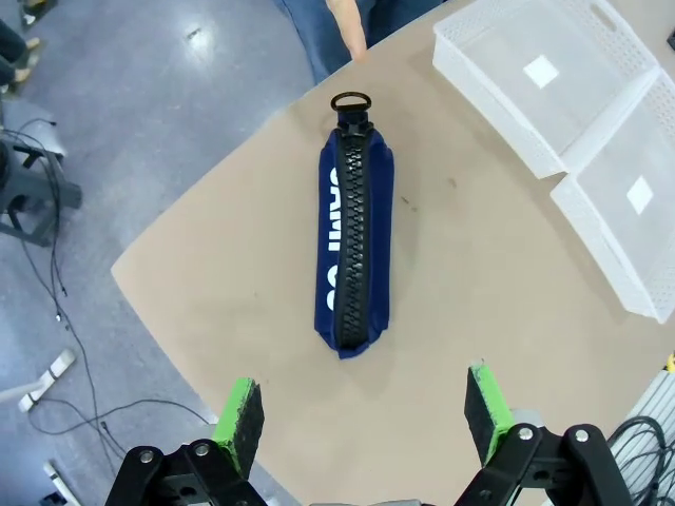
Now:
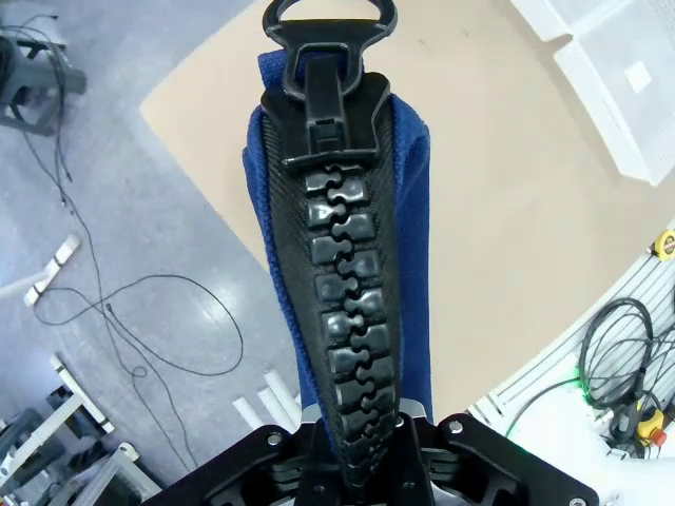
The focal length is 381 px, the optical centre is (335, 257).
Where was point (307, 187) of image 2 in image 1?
moved
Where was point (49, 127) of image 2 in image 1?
[45, 237]
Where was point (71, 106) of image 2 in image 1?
[66, 220]
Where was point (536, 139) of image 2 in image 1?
[533, 293]
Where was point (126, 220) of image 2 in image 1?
[120, 342]
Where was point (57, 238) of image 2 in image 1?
[52, 351]
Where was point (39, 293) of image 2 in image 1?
[34, 401]
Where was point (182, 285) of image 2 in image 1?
[178, 412]
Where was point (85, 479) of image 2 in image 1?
out of view
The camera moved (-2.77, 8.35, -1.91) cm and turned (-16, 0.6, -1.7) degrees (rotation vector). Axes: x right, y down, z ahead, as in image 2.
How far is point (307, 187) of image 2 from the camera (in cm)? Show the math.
Match in image 1: it moved, so can't triangulate
Depth ≈ 8.5 cm
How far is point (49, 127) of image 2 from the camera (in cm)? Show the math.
Match in image 1: (45, 237)
Lens distortion: too large to triangulate
Depth ≈ 122.7 cm
